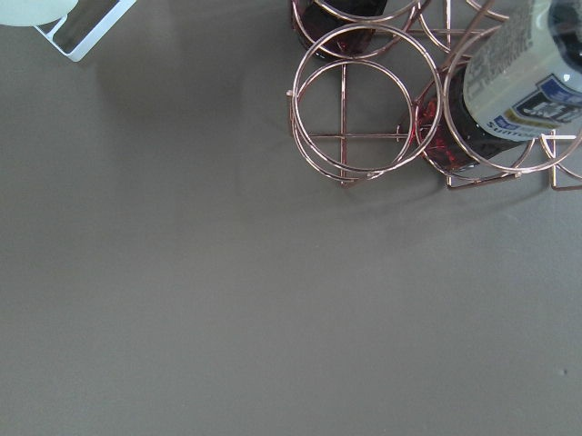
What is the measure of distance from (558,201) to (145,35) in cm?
38.0

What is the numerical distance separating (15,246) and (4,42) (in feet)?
0.578

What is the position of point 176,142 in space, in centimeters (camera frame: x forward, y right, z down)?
(36.0, -9.7, -6.7)

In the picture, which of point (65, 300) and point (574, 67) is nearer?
point (574, 67)

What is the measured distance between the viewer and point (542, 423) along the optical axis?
0.356 metres

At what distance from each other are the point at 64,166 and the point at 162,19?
5.95 inches

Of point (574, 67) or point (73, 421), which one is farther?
point (73, 421)

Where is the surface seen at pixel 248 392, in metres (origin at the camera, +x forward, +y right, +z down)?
(0.358, -0.036, 0.146)

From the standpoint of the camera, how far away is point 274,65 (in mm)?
361

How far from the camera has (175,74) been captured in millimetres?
361

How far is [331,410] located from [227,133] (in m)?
0.250

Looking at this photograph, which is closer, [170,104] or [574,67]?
[574,67]

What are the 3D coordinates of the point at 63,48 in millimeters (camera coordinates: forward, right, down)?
(351, -190, -143)

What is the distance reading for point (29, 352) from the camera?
359 mm

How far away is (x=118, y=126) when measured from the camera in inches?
14.19

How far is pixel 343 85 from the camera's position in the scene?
357 millimetres

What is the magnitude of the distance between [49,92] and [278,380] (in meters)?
0.314

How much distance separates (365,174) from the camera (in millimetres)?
358

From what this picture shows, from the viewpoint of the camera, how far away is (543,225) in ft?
1.175

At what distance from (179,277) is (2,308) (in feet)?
0.506

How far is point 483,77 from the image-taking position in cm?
22.1
